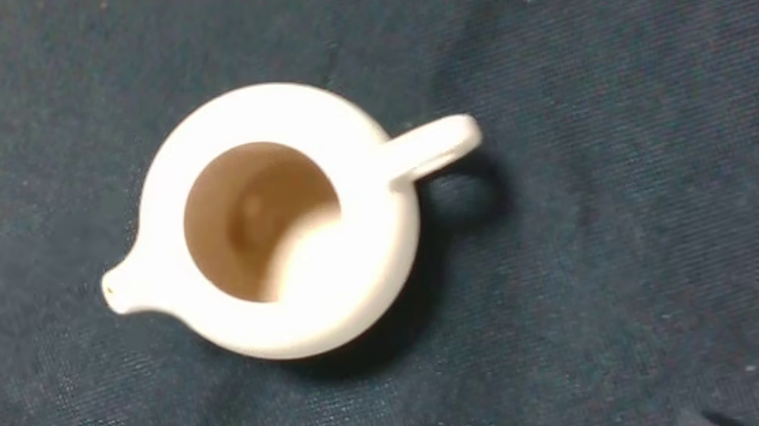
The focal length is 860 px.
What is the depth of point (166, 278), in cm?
25.4
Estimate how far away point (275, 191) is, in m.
0.300
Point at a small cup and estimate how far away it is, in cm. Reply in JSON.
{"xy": [279, 235], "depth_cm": 30.4}
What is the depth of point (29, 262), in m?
0.320
